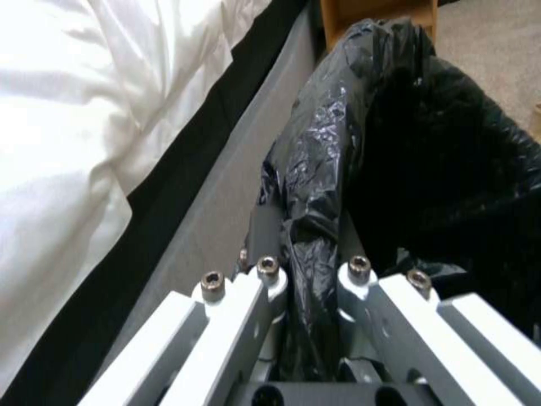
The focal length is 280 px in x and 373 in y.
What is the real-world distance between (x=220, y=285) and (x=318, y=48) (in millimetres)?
1271

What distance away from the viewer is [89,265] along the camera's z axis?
294 millimetres

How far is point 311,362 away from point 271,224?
41mm

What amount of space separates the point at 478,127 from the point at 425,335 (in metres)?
0.148

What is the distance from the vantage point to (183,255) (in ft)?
1.550

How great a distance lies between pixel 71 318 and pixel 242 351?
0.335 m

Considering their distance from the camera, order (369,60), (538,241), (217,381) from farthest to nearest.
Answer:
(538,241) → (369,60) → (217,381)

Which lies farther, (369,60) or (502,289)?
(502,289)

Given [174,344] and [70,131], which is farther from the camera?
[70,131]

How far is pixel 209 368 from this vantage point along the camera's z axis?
0.064 metres

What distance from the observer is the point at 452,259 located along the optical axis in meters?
0.197

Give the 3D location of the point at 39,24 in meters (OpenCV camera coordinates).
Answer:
(-0.212, -0.122, 0.249)

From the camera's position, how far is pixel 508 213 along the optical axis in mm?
175

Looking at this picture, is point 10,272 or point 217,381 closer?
point 217,381

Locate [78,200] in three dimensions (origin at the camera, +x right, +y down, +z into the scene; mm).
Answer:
(-187, -1, 264)

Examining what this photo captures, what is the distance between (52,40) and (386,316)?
1.079 feet

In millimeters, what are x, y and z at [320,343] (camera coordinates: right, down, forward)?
(17, 36, 92)

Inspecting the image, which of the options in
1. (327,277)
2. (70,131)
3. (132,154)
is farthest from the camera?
(132,154)

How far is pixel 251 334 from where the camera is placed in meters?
0.079

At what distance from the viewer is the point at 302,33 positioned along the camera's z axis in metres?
1.012

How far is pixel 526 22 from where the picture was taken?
907 mm

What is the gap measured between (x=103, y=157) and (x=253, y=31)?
1.832ft

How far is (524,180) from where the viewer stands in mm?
168
